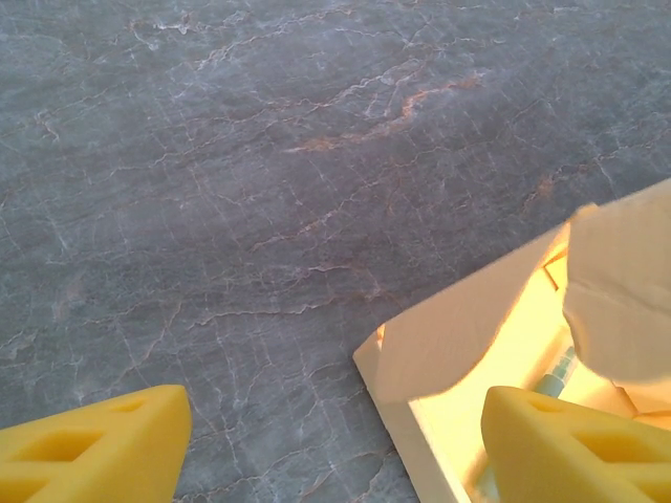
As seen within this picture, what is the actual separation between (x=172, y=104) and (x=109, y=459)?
0.770 ft

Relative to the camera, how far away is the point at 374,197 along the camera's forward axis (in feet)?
0.850

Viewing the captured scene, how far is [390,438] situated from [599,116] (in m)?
0.312

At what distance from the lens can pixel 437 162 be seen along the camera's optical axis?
0.281 meters

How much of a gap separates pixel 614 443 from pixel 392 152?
229mm

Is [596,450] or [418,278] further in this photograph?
[418,278]

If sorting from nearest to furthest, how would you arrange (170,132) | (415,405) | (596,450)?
(596,450) < (415,405) < (170,132)

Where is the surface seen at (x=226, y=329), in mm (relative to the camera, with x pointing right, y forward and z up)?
(-52, 209, -39)

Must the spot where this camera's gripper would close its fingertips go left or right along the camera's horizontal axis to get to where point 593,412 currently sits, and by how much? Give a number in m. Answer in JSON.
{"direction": "right", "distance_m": 0.048}

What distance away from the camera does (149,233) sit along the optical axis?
0.718ft

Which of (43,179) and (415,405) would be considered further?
(43,179)

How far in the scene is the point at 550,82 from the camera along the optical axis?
34.2cm

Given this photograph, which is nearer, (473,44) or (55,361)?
(55,361)

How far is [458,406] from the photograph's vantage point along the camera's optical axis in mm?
216

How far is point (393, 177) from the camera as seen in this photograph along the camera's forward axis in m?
0.268

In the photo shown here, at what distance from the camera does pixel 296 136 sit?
0.865ft

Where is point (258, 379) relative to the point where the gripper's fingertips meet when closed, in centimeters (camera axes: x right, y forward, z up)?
(-3.7, 11.0, -2.8)

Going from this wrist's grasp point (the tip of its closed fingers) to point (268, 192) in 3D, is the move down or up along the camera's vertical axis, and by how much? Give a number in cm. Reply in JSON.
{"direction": "up", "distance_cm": 7.0}

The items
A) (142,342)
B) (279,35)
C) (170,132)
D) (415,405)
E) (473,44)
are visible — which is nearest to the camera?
(415,405)

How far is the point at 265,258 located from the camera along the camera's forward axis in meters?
0.228

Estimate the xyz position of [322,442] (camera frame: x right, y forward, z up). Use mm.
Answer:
(-4, 199, -92)

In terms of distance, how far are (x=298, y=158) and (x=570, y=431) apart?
0.217 m

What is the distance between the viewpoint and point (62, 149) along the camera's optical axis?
22.6 centimetres

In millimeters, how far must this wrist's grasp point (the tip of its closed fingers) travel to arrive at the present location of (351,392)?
123

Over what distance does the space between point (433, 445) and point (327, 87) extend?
23.1 cm

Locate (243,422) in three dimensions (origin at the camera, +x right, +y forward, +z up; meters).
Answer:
(-0.041, 0.195, -0.081)

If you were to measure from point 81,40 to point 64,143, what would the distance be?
0.077m
